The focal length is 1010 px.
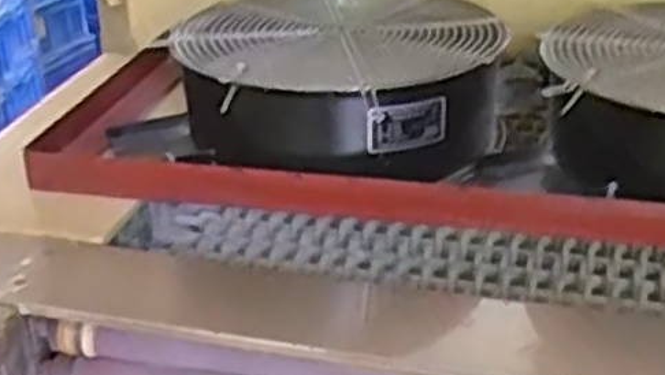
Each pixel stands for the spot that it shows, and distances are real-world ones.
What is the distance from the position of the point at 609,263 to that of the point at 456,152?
178 mm

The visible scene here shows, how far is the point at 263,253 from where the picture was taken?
3.140 feet

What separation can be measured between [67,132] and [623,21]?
56.3 cm

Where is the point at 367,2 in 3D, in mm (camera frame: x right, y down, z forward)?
(37, -198, 1081)

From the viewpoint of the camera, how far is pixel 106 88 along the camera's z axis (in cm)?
112.7

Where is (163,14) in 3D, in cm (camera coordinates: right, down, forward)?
(-20.9, -21.4, 126.2)

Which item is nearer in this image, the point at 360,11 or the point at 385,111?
the point at 385,111

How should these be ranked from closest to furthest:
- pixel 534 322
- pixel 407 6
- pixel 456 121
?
pixel 534 322 → pixel 456 121 → pixel 407 6

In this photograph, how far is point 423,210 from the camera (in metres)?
0.871

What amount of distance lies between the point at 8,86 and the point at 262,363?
2.054 metres

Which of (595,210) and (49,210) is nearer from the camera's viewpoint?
(595,210)

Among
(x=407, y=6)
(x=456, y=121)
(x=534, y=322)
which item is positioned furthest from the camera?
(x=407, y=6)

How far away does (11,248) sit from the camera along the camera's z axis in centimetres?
85.9

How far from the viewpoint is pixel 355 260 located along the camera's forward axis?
0.953 meters

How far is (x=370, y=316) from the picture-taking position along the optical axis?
89.5 centimetres

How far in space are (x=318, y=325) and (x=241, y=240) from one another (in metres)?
0.138

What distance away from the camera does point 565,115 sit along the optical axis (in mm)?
889

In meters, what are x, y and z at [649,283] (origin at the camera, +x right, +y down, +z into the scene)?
(0.287, 0.087, 0.903)

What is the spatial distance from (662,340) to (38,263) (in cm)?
53.5

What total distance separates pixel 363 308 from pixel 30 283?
11.25 inches

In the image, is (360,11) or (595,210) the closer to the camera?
(595,210)

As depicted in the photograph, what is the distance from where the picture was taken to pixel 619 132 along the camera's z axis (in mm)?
867

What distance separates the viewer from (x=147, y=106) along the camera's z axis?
1.158 m
